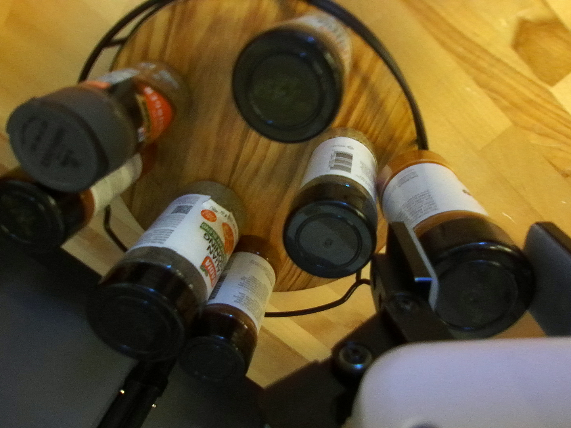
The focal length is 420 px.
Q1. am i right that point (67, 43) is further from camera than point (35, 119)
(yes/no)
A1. Yes.

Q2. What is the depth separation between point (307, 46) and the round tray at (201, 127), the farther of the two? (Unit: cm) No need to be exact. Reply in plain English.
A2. The difference in camera distance, the round tray at (201, 127) minus point (307, 46), is 14 cm.

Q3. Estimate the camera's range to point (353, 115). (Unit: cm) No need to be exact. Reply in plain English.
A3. Point (353, 115) sits 27 cm from the camera.

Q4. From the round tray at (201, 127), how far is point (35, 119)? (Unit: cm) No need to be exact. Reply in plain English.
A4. Taking depth into account, the round tray at (201, 127) and point (35, 119) are 12 cm apart.

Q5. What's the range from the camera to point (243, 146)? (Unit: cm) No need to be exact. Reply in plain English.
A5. By my estimate, point (243, 146) is 29 cm from the camera.

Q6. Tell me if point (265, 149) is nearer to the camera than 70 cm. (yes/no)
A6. Yes.

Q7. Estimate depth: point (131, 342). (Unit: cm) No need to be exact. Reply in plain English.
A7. From the viewpoint of this photo, point (131, 342) is 22 cm away.

